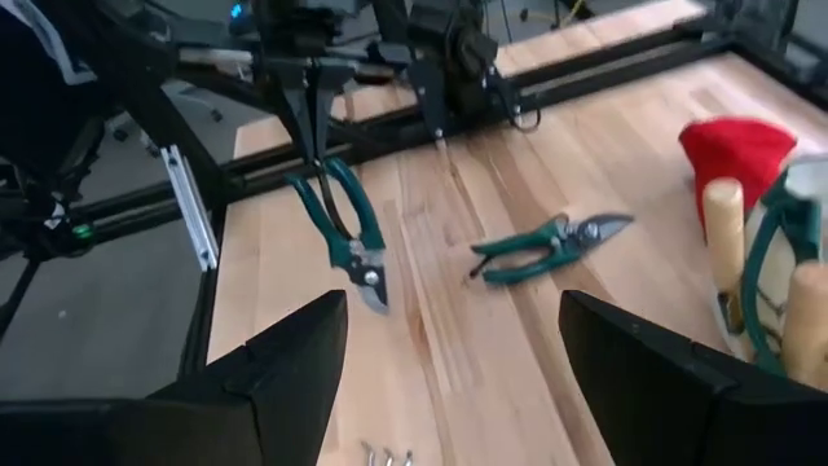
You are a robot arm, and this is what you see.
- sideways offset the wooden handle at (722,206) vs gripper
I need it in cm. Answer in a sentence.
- I need to move sideways to line up with the wooden handle at (722,206), and the move is 14.2 cm right.
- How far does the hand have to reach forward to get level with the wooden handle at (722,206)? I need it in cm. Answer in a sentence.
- Projected onto the approach axis, the distance from the fingertips to the wooden handle at (722,206) comes to 10.8 cm.
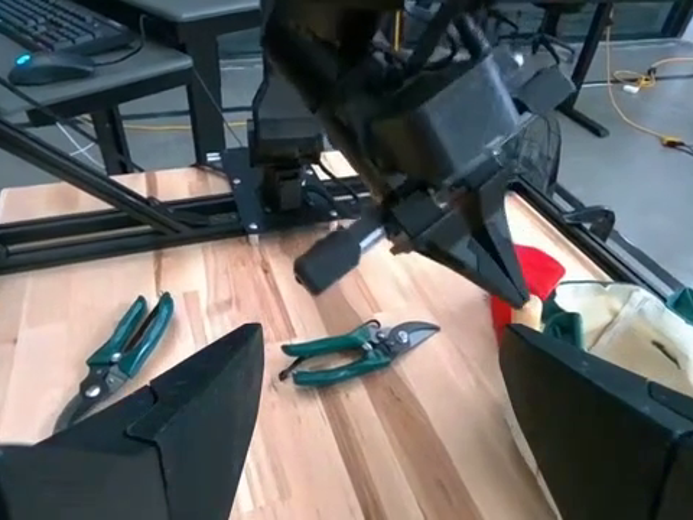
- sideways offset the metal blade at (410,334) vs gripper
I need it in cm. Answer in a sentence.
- I need to move sideways to line up with the metal blade at (410,334), and the move is 5.6 cm right.
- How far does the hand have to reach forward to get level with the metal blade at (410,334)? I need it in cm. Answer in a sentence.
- Projected onto the approach axis, the distance from the fingertips to the metal blade at (410,334) comes to 34.4 cm.
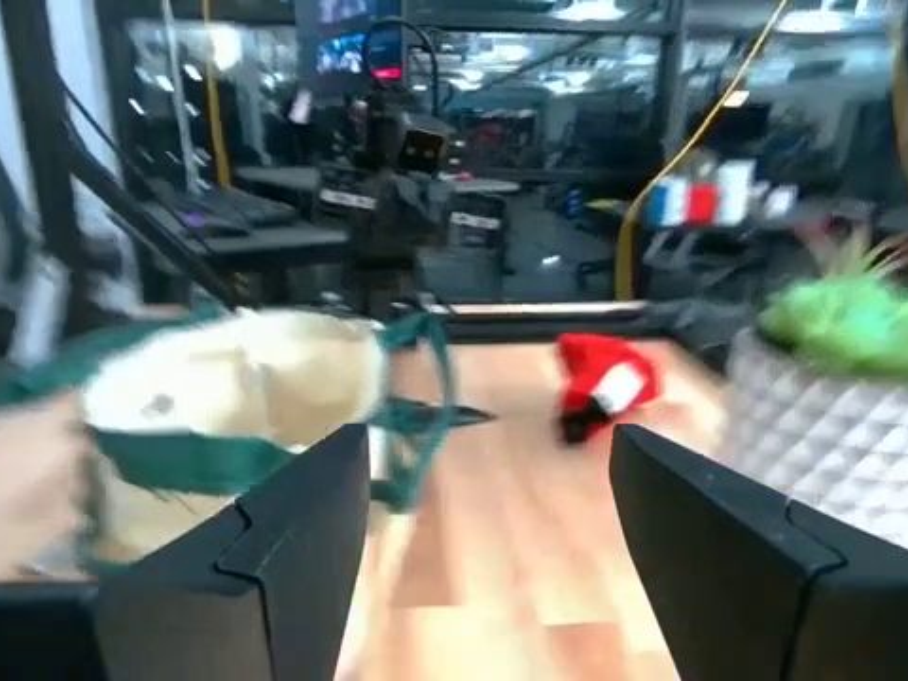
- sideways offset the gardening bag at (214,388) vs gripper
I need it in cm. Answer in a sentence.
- I need to move sideways to line up with the gardening bag, and the move is 14.5 cm left.
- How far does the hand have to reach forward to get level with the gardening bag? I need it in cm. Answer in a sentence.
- Projected onto the approach axis, the distance from the fingertips to the gardening bag comes to 23.0 cm.
